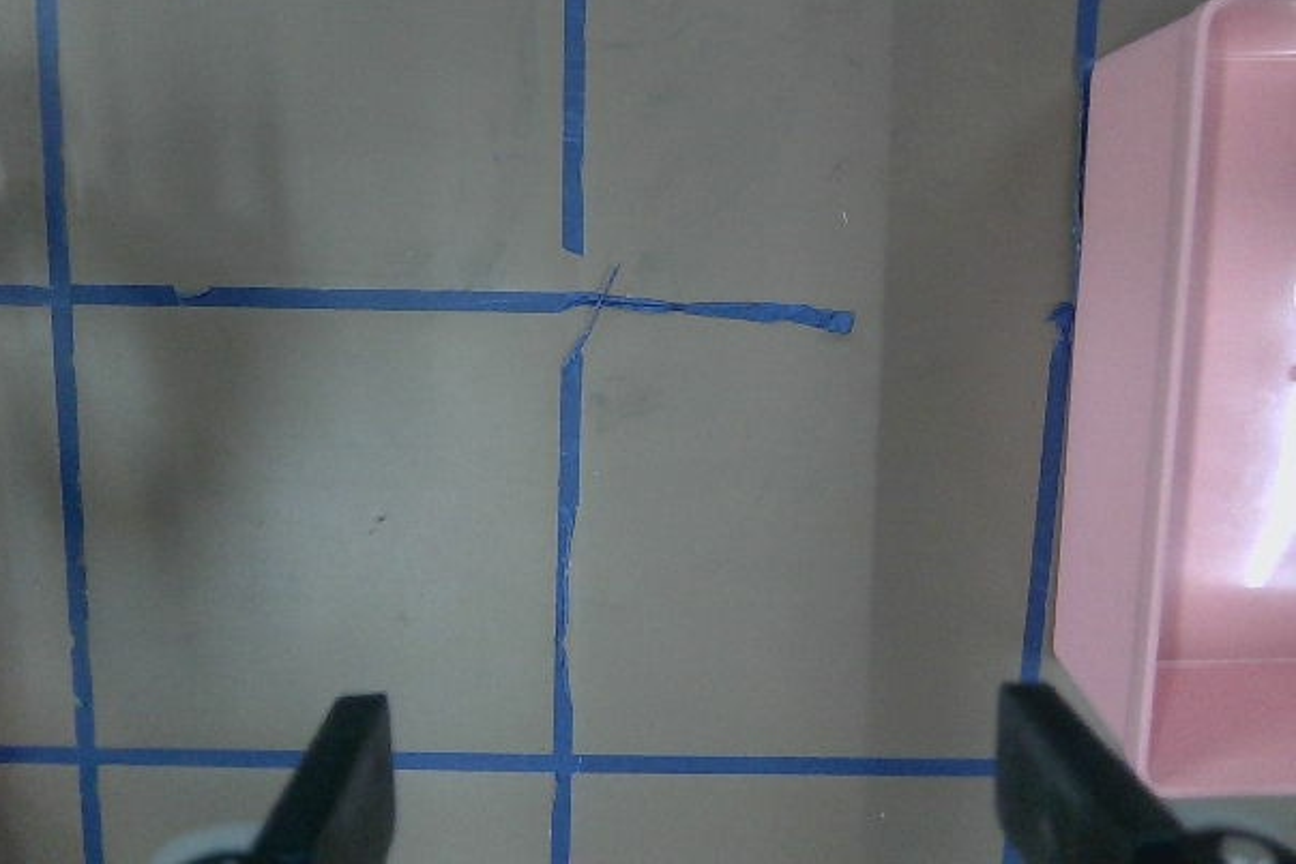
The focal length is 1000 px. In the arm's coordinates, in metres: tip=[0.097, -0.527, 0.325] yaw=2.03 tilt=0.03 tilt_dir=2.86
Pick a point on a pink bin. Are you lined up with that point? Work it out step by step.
Pink bin: at (1174, 633)
Spot straight below the gripper: (632, 416)
Offset right in the picture ≈ 0.271 m
Offset up in the picture ≈ -0.117 m
Picture right, in the arm's axes = (cos(yaw), sin(yaw)) = (cos(2.03), sin(2.03)) = (-0.443, 0.896)
Picture up, in the arm's axes = (-sin(yaw), cos(yaw)) = (-0.896, -0.443)
Move = offset right × picture right + offset up × picture up = 0.271 × (-0.443, 0.896) + (-0.117) × (-0.896, -0.443) = (-0.015, 0.295) m
Goal = tip + move = (0.097, -0.527) + (-0.015, 0.295) = (0.082, -0.232) m
Length of the move = √((-0.015)² + 0.295²) = 0.295 m
Lined up (within 0.02 m)? 0.295 ≥ 0.02, so no
